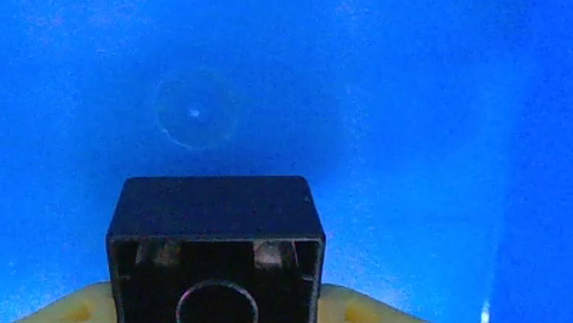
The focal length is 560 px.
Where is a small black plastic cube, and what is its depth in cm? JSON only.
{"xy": [216, 249], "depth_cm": 8.5}
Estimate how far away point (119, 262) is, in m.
0.082
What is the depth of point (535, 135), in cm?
11.2
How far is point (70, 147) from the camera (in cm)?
11.2
